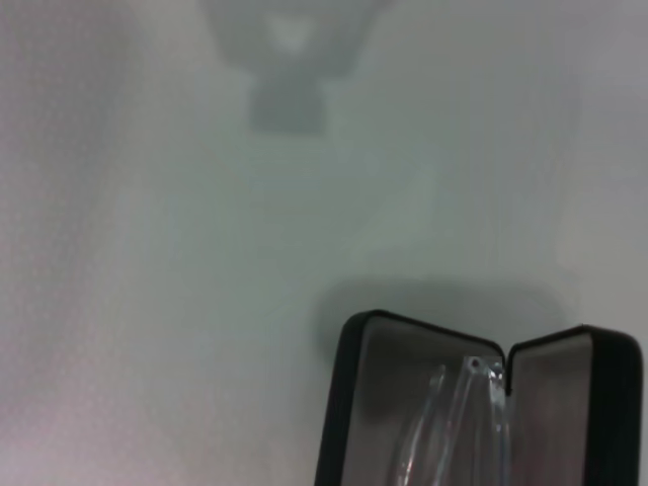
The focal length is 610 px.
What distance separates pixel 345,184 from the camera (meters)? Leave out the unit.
0.236
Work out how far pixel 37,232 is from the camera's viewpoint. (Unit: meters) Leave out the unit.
0.211
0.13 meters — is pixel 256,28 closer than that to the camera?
no
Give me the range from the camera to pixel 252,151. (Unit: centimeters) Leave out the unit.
23.2
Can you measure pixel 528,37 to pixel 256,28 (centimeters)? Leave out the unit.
11.7
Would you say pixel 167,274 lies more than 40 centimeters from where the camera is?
no
